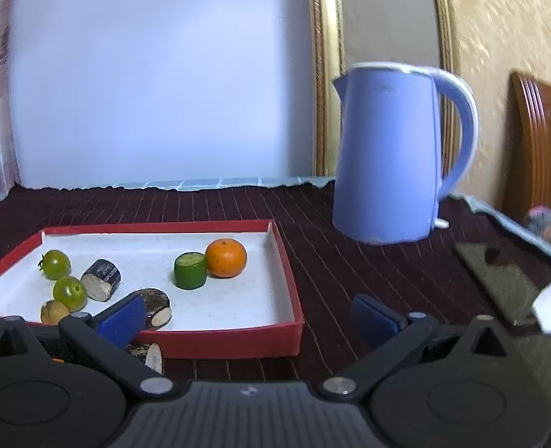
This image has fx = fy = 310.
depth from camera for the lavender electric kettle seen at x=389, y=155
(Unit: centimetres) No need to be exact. Roughly 36 cm.
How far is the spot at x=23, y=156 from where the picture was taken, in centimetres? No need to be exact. Roughly 97 cm.
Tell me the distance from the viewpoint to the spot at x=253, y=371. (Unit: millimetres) Roughly 199 mm.
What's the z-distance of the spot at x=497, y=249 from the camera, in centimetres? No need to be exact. Roughly 35 cm.
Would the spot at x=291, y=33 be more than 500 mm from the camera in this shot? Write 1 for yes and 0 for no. 1
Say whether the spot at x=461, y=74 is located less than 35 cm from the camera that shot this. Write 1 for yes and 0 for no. 0
